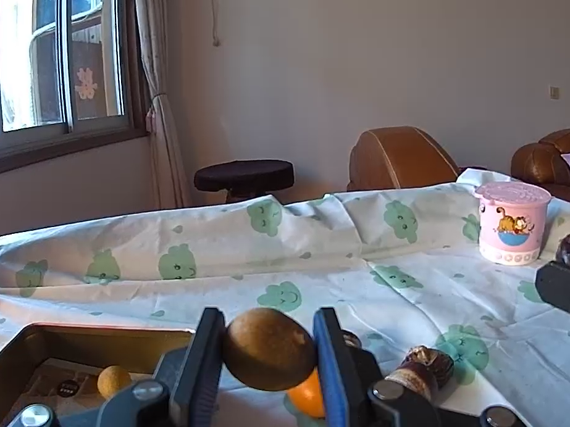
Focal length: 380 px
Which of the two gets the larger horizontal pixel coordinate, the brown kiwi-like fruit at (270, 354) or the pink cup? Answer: The pink cup
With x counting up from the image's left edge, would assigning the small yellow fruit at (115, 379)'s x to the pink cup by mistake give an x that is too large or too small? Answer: Too small
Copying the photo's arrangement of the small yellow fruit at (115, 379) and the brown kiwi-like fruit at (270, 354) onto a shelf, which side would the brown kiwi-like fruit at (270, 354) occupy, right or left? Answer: Right
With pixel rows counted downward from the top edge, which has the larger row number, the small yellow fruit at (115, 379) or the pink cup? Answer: The small yellow fruit
